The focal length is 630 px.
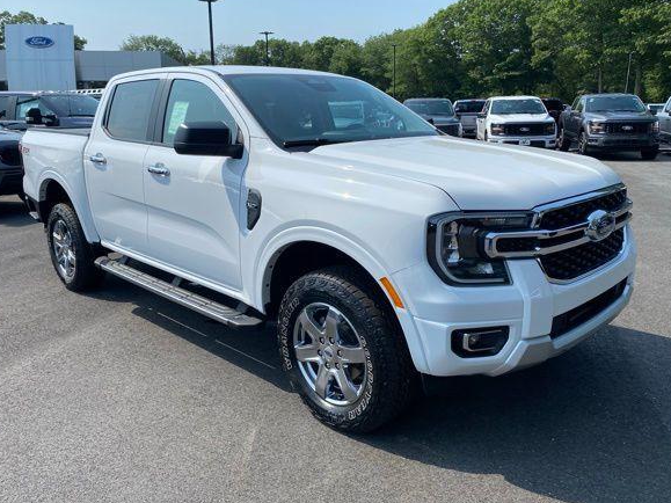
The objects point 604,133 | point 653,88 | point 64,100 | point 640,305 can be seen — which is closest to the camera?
point 640,305

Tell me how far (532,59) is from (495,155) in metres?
56.2

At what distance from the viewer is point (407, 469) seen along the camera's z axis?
3.08 metres

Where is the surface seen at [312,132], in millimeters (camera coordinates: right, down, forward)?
(-146, -747, 3980)

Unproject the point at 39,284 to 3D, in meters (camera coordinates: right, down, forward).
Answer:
(-2.95, 0.33, 6.34)

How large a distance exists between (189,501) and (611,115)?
17.7 m

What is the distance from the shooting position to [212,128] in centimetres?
362

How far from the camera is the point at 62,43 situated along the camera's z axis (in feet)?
165

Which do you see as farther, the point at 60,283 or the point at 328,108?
the point at 60,283

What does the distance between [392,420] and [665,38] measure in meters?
39.3

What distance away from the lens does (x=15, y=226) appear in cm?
955

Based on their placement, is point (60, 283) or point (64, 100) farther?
point (64, 100)

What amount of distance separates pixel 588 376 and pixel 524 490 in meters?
1.37

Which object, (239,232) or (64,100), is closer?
(239,232)

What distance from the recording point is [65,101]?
45.7ft

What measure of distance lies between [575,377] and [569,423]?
60cm

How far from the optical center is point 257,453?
10.6 feet

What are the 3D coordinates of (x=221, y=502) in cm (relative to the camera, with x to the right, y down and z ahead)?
(-51, 113, 286)

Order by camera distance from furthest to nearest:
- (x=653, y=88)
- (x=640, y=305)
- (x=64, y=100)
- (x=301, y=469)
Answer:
1. (x=653, y=88)
2. (x=64, y=100)
3. (x=640, y=305)
4. (x=301, y=469)

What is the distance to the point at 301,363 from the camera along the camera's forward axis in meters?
3.59

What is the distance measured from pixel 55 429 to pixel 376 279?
2003 mm

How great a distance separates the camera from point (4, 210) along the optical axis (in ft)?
36.8

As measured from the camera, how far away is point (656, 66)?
39.8m
